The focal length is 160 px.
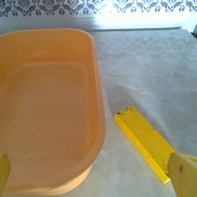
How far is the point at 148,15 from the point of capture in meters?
0.419

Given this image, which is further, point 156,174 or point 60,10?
point 60,10

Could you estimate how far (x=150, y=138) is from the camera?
0.596 feet

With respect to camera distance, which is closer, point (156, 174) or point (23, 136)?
point (156, 174)

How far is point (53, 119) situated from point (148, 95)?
14.7cm

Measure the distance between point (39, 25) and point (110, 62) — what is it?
9.41 inches

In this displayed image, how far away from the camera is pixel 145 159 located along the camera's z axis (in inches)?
6.97

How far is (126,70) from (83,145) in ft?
0.546

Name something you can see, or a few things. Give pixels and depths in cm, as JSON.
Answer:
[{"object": "orange tray", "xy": [30, 106], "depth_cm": 22.5}]

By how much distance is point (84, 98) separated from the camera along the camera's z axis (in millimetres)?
239

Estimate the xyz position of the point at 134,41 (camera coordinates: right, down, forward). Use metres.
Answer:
(0.082, -0.130, 0.376)

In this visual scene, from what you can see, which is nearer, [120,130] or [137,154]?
[137,154]

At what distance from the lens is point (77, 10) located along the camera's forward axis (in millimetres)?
400

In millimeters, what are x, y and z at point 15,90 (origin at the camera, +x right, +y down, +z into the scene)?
(-131, -12, 247)

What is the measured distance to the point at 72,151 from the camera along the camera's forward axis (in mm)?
181

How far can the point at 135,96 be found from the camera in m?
0.250

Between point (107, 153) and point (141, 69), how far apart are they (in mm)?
177

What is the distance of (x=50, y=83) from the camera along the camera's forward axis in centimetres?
26.2
